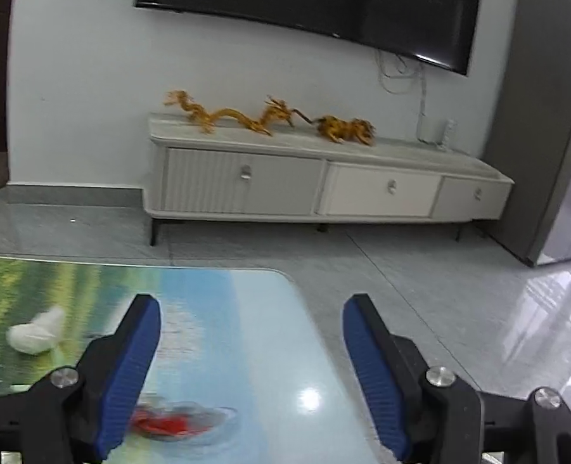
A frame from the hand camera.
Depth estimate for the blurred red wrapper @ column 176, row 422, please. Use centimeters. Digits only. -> 27.5
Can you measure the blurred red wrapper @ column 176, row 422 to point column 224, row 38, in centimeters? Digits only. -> 139.0
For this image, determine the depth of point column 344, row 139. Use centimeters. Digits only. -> 157.5
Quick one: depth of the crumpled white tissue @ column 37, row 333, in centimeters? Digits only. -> 30.6
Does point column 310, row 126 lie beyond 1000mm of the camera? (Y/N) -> Y
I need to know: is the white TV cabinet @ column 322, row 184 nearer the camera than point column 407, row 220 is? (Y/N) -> Y
